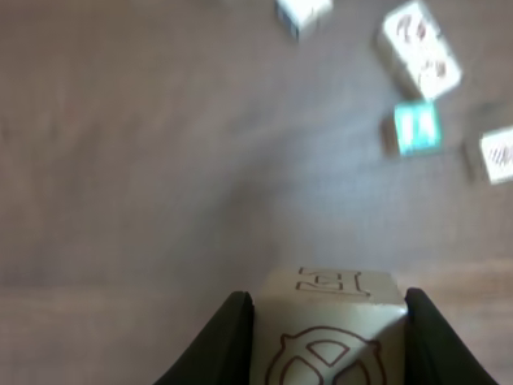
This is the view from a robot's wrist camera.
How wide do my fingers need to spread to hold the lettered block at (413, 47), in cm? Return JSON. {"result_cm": 4.3}
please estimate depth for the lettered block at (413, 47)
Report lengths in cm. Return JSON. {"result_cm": 29.1}
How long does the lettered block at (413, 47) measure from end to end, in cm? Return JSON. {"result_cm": 6.7}
